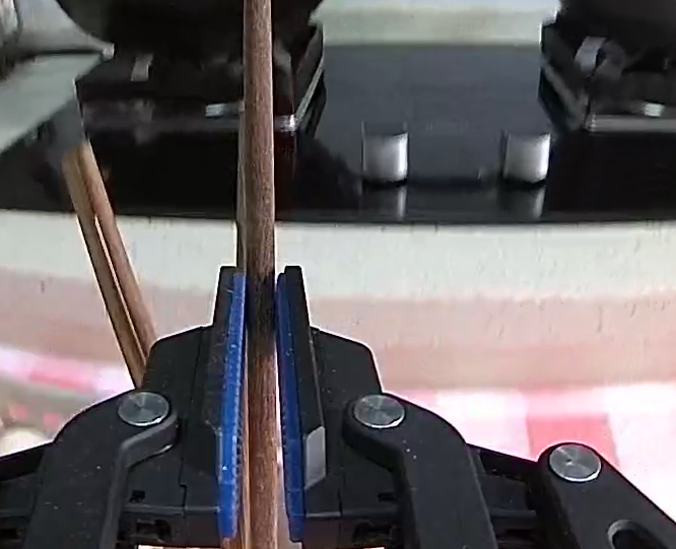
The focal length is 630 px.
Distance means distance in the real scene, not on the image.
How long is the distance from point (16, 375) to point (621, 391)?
1.383ft

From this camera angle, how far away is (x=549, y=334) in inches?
13.78

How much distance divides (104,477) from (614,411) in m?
0.38

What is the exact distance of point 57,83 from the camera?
0.71 m

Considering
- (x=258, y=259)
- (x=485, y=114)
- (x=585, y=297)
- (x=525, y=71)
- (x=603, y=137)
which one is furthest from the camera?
(x=525, y=71)

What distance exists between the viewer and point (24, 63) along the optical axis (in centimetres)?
79.9

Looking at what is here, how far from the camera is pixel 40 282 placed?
0.37 metres

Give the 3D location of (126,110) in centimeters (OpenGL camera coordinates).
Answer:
(-19.6, 14.9, -54.4)

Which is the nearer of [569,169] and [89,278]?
[89,278]

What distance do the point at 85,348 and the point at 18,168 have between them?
0.597 ft

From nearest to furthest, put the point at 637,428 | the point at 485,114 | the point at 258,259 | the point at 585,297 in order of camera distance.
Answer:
1. the point at 258,259
2. the point at 585,297
3. the point at 637,428
4. the point at 485,114

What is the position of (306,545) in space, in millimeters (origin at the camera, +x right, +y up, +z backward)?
(-3, -36, -76)

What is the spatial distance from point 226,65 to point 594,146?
33.0 centimetres

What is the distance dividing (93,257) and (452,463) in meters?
0.15

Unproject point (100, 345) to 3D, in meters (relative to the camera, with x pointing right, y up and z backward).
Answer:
(-0.161, -0.054, -0.412)

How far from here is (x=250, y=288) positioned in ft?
0.42

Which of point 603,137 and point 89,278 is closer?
point 89,278

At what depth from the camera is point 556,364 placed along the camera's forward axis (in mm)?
380

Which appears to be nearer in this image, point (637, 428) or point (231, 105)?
point (637, 428)

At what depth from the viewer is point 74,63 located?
30.63 inches

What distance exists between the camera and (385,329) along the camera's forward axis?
357mm

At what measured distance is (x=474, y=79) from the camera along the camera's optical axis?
0.64 meters
